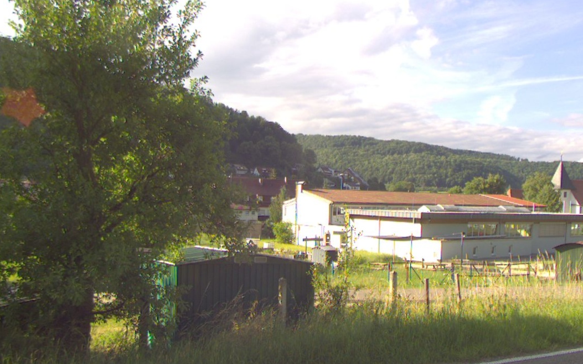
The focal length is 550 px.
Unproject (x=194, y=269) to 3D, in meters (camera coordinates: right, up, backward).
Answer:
(-1.53, -1.32, -8.47)

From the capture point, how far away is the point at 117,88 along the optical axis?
6149 mm

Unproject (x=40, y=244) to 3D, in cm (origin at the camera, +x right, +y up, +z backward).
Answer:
(-295, -70, -627)

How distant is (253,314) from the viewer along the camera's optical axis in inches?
302

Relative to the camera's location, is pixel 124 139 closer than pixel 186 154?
No

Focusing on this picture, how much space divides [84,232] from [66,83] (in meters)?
1.64

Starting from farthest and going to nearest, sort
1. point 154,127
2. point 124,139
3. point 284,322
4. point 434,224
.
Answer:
point 434,224
point 284,322
point 124,139
point 154,127

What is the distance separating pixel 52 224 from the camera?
570 cm

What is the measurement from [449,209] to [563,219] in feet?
67.3

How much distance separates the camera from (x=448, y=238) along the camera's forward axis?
5655cm

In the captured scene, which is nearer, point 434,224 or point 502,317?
point 502,317

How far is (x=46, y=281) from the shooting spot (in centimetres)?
512

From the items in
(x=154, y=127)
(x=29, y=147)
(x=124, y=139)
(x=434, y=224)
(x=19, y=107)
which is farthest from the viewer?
(x=434, y=224)

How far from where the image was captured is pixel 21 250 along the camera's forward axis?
5.95 meters

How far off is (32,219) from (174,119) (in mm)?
2195

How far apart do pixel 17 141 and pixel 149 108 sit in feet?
4.73

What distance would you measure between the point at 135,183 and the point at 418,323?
13.1 feet

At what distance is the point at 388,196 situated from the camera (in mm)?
79802

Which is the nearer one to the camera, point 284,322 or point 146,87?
point 146,87

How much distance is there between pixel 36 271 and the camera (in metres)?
5.37

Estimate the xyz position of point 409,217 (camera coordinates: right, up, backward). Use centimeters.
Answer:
(1285, -375, -5969)

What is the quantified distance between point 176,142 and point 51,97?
1.63m

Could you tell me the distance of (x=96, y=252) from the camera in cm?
551
